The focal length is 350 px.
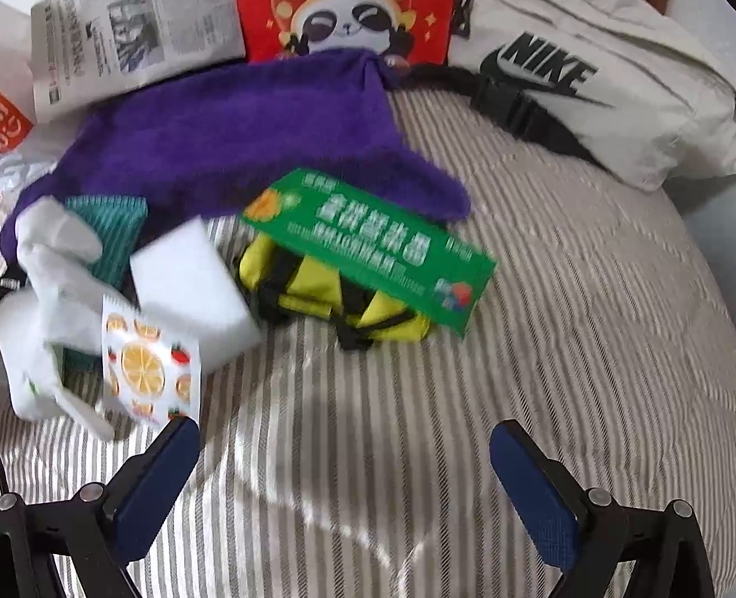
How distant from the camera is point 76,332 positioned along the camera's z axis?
12.6 centimetres

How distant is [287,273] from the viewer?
171mm

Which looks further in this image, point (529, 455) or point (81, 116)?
point (81, 116)

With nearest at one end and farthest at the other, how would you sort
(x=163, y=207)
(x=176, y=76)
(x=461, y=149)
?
(x=163, y=207)
(x=461, y=149)
(x=176, y=76)

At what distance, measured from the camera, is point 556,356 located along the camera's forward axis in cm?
17.0

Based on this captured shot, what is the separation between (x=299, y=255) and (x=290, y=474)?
0.353 feet

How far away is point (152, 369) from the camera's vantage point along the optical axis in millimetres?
127

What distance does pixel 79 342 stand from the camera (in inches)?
5.02

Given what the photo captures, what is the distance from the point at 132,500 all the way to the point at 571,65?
0.399m

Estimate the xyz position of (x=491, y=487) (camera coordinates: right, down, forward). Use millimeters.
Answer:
(58, 84, 134)

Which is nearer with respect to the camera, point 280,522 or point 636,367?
point 280,522

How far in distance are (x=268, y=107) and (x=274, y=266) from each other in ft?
0.737

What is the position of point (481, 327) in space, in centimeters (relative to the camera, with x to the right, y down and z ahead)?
(6.0, 1.5, 17.8)

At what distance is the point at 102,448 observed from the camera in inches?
5.24

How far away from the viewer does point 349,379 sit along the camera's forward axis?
0.162 meters

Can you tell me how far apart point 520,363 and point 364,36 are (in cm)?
35.1

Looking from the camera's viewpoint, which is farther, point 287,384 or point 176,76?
point 176,76

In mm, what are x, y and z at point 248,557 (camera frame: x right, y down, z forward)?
(-50, 112, 114)

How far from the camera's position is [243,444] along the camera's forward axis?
5.61 inches

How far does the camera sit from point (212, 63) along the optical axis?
0.994 ft

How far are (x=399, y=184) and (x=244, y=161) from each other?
99 mm

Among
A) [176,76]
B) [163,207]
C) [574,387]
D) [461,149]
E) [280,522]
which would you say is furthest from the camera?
[176,76]

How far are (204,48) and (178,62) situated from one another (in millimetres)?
35
